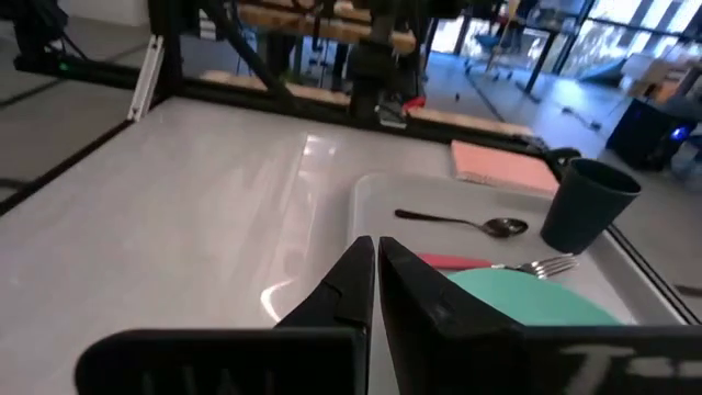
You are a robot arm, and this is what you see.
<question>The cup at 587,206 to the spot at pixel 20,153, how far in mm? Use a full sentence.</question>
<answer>The direct distance between the cup at 587,206 and the spot at pixel 20,153 works out to 709 mm.</answer>
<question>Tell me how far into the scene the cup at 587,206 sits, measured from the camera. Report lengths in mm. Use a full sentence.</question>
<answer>In this image, the depth of the cup at 587,206 is roughly 421 mm.</answer>
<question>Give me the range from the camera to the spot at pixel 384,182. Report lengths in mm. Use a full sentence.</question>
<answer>The camera sees the spot at pixel 384,182 at a depth of 521 mm.</answer>
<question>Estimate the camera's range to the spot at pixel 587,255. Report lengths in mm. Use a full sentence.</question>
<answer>From the viewpoint of this photo, the spot at pixel 587,255 is 470 mm away.</answer>
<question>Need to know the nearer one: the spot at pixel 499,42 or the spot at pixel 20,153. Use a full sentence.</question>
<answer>Comparing how far the spot at pixel 499,42 and the spot at pixel 20,153 are from the camera, the nearer is the spot at pixel 20,153.</answer>
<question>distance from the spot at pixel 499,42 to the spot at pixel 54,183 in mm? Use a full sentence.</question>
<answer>The segment joining the spot at pixel 499,42 and the spot at pixel 54,183 has a length of 4554 mm.</answer>
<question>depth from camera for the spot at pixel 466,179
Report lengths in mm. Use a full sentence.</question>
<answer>The spot at pixel 466,179 has a depth from the camera of 581 mm.</answer>
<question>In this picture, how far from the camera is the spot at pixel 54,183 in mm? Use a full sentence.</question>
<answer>The spot at pixel 54,183 appears at a camera distance of 417 mm.</answer>
